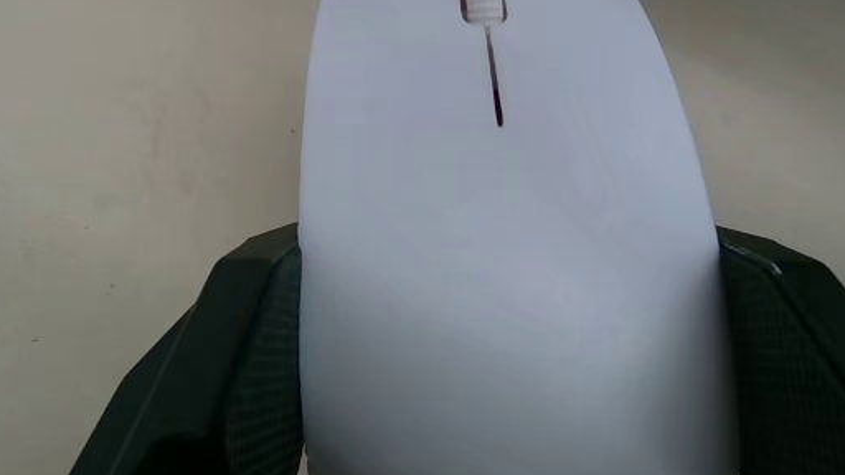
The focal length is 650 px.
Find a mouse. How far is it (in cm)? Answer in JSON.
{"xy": [515, 365], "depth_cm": 7.2}
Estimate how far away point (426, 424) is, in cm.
7.2
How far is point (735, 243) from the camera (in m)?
0.084
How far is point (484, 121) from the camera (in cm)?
8.9
